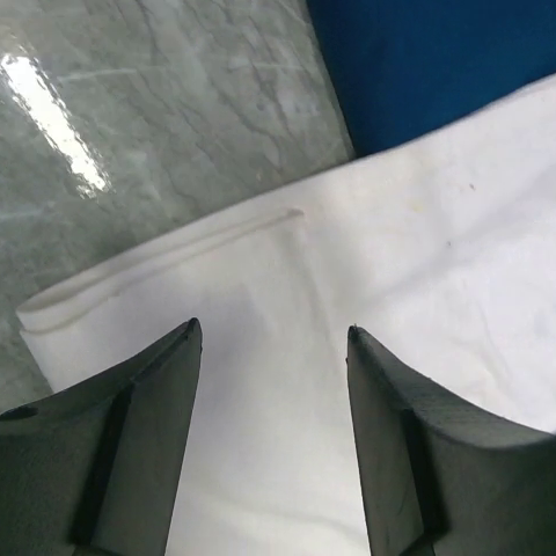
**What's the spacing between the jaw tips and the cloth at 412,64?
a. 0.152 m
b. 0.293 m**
a. 0.152 m

